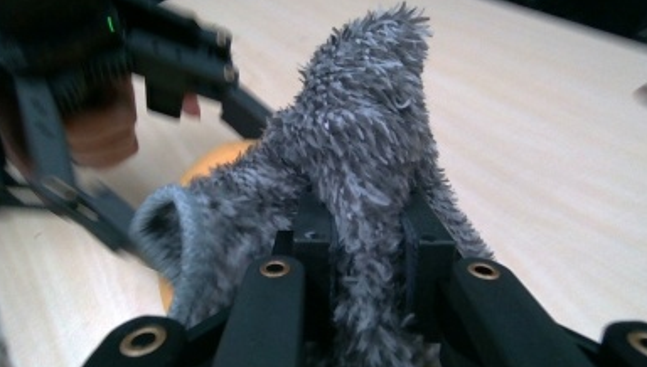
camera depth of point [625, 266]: 8.9 inches
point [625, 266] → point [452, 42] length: 11.4 inches
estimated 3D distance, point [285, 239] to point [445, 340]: 1.5 inches
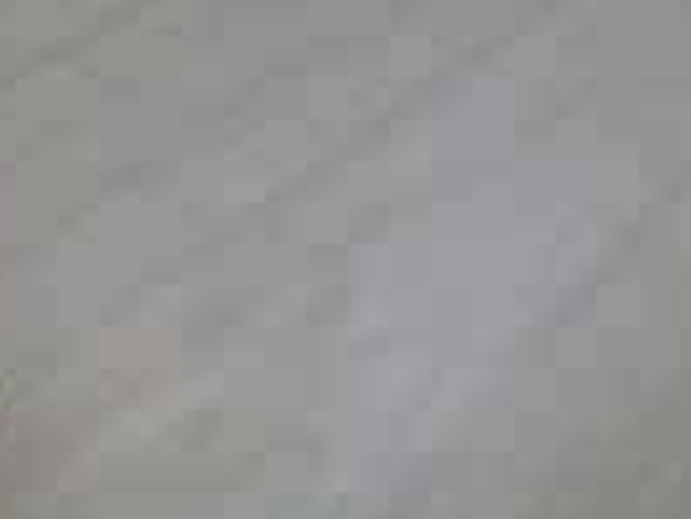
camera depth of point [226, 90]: 11.1 inches
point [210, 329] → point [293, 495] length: 1.7 inches
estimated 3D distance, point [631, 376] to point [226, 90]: 4.9 inches
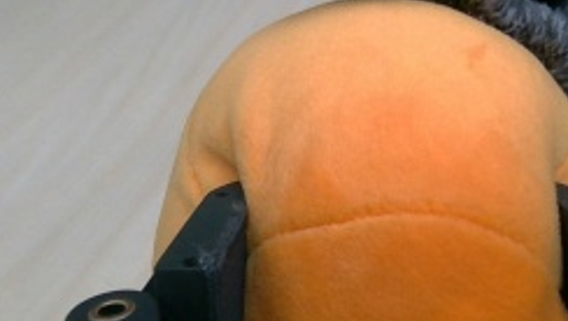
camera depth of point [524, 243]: 2.9 inches
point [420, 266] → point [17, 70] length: 14.8 inches
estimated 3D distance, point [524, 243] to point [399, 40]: 1.5 inches
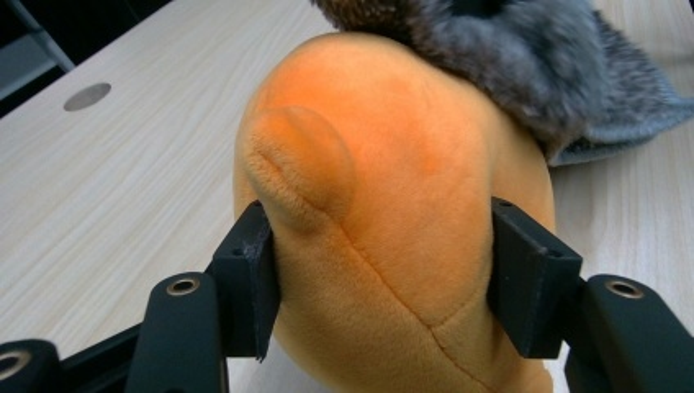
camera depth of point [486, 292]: 3.3 inches
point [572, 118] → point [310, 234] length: 3.9 inches
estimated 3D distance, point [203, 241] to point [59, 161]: 7.5 inches
